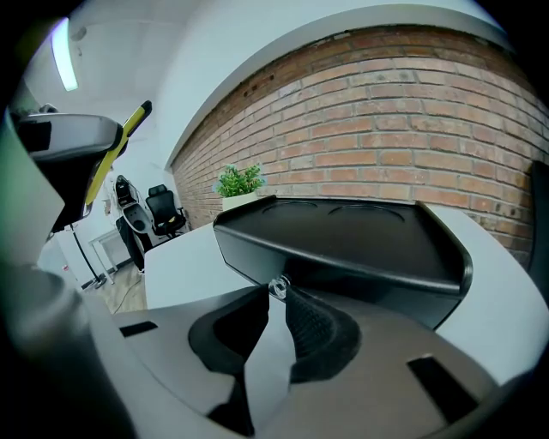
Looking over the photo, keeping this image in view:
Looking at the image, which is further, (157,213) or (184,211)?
(184,211)

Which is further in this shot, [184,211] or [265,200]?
[184,211]

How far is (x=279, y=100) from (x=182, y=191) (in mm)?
2334

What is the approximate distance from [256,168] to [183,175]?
197.1 cm

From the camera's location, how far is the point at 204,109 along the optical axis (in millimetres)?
690

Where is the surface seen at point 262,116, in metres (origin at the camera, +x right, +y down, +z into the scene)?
(-0.066, -0.545, 0.573)

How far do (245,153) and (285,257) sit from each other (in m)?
0.794

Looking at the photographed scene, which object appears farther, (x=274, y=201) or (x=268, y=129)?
(x=268, y=129)

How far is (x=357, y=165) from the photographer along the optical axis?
0.408m

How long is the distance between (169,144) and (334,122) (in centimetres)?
201.9

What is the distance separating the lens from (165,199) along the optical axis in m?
2.161

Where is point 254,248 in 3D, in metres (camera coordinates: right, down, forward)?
(-0.020, 0.028, 0.126)

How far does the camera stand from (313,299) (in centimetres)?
7.9

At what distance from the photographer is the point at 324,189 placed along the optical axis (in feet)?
1.713

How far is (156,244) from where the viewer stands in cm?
223.5

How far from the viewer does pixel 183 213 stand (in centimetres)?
229.9

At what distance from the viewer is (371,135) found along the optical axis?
0.338 meters

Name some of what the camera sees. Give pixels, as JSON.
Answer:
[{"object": "small metal catch", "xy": [279, 287]}]
